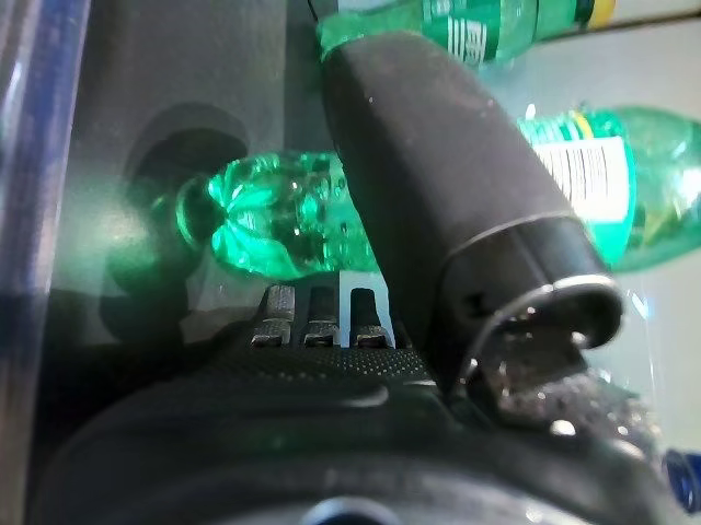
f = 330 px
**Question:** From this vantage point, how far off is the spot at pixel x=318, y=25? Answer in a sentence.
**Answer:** The z-distance from the camera to the spot at pixel x=318, y=25 is 11.5 inches.

